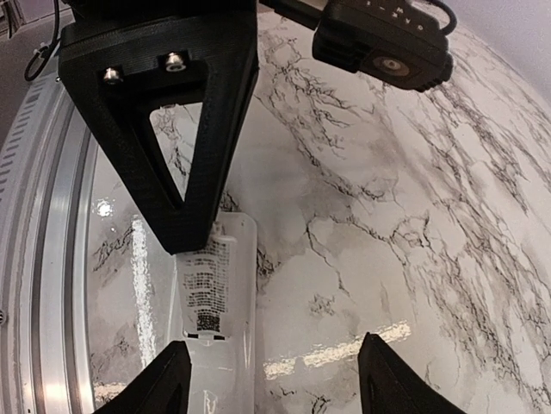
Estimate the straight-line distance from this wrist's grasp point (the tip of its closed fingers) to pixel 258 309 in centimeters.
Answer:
7.4

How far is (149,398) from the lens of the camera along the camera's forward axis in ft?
0.199

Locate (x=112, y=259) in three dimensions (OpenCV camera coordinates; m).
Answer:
(-0.103, 0.036, 0.176)

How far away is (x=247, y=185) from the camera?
0.213 metres

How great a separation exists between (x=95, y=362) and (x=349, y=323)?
156 mm

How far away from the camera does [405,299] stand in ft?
0.570

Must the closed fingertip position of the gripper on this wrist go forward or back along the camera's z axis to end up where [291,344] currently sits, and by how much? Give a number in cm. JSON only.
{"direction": "forward", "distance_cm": 6.3}

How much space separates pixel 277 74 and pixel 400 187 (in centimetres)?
17.0

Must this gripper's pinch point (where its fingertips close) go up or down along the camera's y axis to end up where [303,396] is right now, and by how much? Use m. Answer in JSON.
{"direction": "down", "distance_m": 0.055}

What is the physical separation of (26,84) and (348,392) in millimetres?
472

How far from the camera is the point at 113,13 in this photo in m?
0.071

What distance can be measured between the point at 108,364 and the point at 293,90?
0.896 feet

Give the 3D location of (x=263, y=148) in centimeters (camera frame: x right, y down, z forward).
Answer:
(-0.4, -4.4, 23.3)

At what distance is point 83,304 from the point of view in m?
0.157

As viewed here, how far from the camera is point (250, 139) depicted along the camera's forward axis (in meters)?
0.237

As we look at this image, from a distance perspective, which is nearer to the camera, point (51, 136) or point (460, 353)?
point (460, 353)

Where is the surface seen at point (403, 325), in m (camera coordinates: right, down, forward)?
(0.085, 0.076, 0.164)

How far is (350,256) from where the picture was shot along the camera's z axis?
0.618 ft

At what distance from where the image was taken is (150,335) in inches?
6.03

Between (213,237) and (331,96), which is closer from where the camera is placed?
(213,237)

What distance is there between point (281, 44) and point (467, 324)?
34.8 cm

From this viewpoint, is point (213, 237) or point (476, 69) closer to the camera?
point (213, 237)

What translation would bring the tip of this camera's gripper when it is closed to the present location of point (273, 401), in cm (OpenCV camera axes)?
(0.0, 5.6, 4.5)

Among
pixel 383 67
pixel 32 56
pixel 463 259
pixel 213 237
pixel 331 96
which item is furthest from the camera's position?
pixel 32 56

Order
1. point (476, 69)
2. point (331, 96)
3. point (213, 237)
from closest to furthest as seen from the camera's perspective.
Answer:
point (213, 237)
point (331, 96)
point (476, 69)

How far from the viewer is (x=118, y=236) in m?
0.184
